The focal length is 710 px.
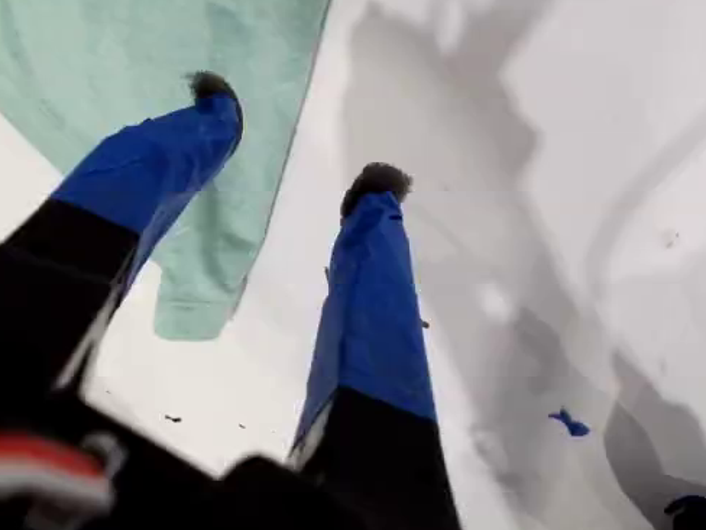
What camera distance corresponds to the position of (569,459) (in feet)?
0.886

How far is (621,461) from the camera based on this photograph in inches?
10.31

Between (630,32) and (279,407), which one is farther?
(279,407)

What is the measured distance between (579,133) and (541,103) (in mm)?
16

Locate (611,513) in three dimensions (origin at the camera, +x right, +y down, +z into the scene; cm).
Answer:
(9.6, 9.2, 27.1)

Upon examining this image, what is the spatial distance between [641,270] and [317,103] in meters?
0.127

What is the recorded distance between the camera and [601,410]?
0.848 ft

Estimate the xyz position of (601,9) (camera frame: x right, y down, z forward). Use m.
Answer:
(0.075, -0.078, 0.215)

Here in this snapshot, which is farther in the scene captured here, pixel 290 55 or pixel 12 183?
pixel 12 183

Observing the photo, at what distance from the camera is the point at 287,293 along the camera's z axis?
0.296 meters

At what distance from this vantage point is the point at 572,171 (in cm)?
23.4

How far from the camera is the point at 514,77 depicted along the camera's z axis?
9.12 inches

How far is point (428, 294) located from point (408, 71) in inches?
3.28

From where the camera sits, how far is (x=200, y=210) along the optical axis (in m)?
0.299

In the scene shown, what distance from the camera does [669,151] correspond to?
22.1 centimetres

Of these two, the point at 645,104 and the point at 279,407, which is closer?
the point at 645,104

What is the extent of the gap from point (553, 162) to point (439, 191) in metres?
0.041

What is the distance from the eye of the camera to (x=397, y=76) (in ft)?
0.809

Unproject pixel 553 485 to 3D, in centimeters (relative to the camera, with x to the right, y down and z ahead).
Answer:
(7.6, 8.4, 27.6)

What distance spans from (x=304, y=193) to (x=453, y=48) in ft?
0.263

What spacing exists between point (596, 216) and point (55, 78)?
0.235m
